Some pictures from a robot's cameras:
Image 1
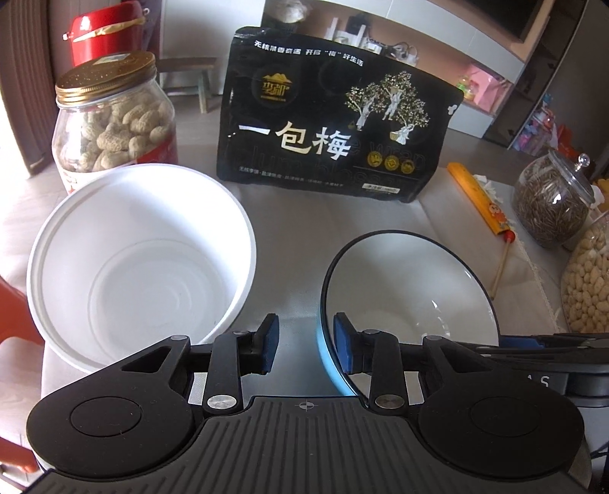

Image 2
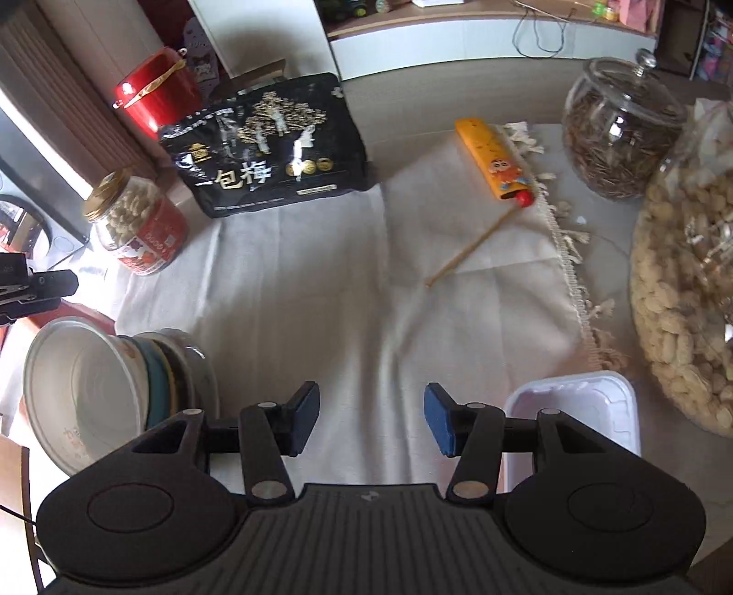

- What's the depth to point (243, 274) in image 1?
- about 15 cm
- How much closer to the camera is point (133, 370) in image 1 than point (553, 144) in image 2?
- 32 cm
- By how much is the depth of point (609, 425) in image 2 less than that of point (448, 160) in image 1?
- 112 cm
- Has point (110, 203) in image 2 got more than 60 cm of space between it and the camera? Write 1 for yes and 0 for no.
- 0
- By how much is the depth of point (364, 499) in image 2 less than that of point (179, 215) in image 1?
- 15 cm
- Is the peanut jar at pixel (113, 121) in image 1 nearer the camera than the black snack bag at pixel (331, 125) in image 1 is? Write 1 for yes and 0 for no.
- 1
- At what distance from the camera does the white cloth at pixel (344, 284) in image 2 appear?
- about 36 cm
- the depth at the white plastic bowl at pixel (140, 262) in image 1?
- about 22 cm
